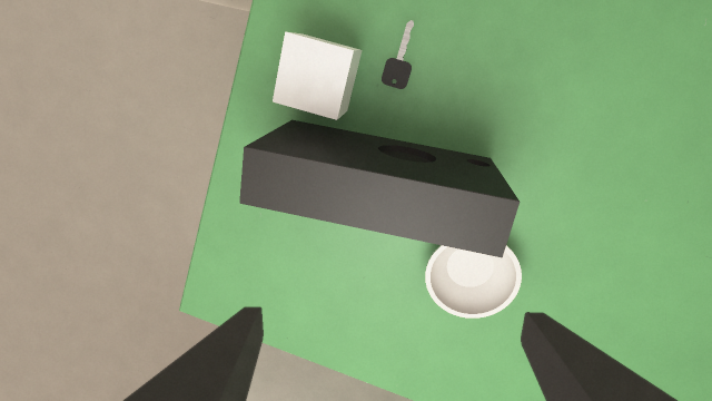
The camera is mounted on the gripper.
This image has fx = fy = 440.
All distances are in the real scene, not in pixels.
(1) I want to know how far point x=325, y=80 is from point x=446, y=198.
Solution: 12.9 centimeters
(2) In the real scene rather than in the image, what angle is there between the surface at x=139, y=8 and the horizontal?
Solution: 0°
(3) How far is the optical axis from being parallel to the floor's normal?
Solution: 20°
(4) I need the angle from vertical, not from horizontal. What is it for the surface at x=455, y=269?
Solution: 90°
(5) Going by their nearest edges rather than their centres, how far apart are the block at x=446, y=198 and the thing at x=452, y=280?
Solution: 2.3 centimeters
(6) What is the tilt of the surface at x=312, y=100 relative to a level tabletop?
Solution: 0°
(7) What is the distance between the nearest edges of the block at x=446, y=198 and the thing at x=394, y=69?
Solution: 4.3 centimeters
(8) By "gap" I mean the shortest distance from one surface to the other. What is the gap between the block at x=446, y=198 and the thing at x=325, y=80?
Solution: 1.7 centimeters
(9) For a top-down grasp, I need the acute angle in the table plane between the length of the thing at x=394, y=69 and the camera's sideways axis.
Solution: 75°
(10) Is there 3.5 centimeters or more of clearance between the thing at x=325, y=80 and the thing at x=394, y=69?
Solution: no
